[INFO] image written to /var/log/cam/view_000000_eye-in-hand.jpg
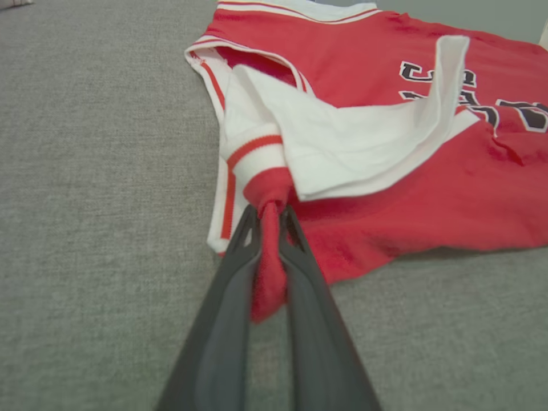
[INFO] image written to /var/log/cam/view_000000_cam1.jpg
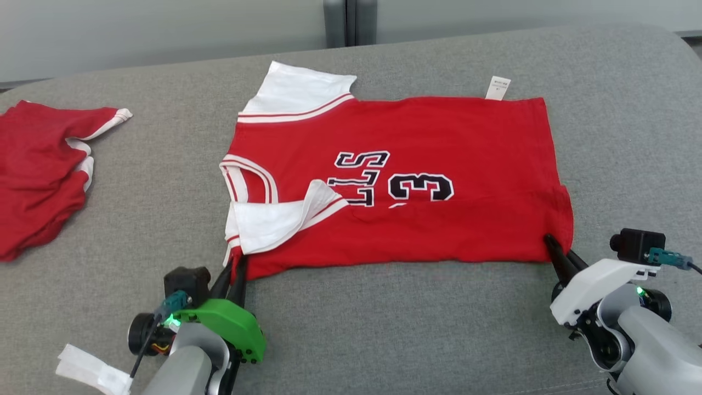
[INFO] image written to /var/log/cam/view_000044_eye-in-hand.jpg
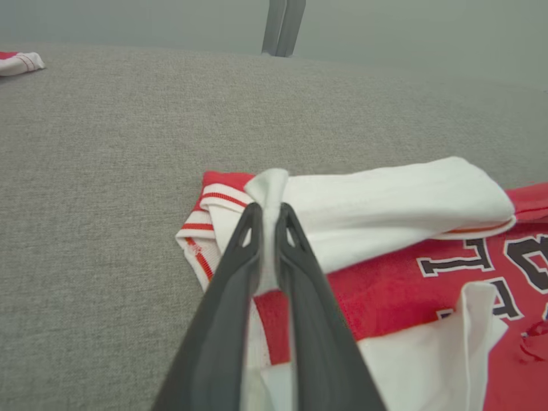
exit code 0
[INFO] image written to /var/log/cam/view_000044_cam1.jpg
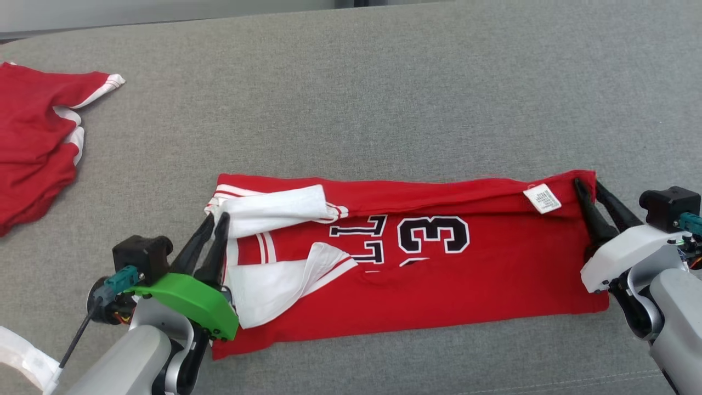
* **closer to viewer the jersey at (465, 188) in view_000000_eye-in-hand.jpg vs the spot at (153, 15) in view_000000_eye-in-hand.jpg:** the jersey at (465, 188) in view_000000_eye-in-hand.jpg
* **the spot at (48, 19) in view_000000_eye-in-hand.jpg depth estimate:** 7.5 inches
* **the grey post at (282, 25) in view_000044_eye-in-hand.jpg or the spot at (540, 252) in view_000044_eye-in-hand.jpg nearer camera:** the spot at (540, 252) in view_000044_eye-in-hand.jpg
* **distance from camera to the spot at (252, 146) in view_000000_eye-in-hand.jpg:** 3.9 inches
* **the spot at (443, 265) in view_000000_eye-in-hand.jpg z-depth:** 5.0 inches
